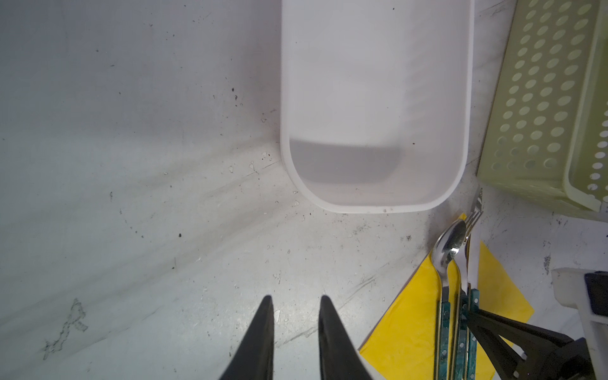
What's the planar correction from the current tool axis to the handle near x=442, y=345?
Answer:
Right by 17.6 cm; down by 18.8 cm
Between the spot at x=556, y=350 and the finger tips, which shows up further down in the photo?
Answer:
The spot at x=556, y=350
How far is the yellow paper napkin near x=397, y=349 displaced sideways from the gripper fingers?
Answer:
Right by 11.9 cm
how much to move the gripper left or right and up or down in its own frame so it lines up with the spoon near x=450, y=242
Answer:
Right by 17.5 cm; down by 7.3 cm
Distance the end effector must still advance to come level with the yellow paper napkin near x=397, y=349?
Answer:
Approximately 8.2 cm
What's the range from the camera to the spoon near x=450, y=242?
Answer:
Approximately 24.2 cm
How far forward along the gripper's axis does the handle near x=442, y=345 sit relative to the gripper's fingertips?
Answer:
Approximately 8.7 cm
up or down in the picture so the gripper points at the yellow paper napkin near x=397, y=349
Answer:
Down
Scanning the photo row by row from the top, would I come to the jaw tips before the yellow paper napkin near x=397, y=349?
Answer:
Yes
